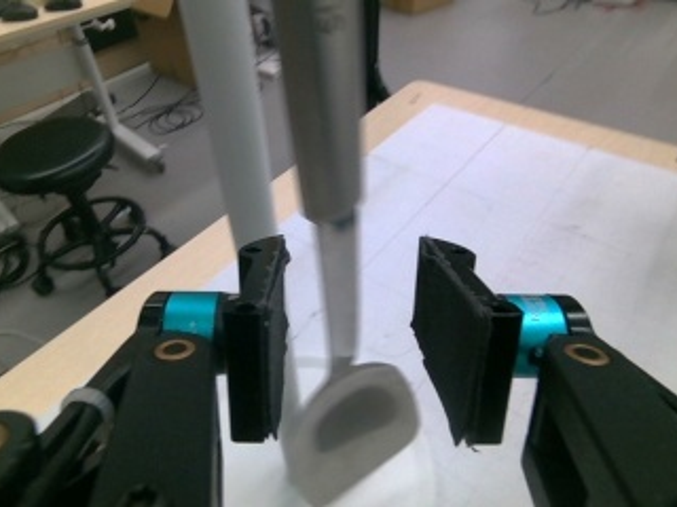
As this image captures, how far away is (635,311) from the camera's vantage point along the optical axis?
478 millimetres

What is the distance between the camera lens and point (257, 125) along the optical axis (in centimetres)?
14.7

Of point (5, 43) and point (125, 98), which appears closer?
point (5, 43)

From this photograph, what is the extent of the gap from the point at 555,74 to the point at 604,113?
1.266 feet

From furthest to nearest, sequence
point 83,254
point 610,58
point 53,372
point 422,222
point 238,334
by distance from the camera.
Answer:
point 610,58 → point 83,254 → point 422,222 → point 53,372 → point 238,334

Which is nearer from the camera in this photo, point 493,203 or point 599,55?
point 493,203

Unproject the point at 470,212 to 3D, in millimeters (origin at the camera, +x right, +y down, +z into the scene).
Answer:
(165, -52, 590)

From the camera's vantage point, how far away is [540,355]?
8.1cm

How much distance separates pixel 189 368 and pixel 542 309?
6.0 cm

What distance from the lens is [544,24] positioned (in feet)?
9.01

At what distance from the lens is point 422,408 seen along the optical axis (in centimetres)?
40.5

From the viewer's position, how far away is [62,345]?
1.531 ft

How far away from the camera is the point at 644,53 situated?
7.968ft

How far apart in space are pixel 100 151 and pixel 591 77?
2.21 meters

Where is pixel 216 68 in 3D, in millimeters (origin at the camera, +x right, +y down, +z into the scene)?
(-35, -53, 129)

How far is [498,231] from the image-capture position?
564 millimetres

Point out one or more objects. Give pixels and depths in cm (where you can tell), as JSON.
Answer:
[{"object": "pole", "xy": [227, 117], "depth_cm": 14.0}, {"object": "spatula handle", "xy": [331, 104]}]

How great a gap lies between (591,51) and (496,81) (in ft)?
2.06
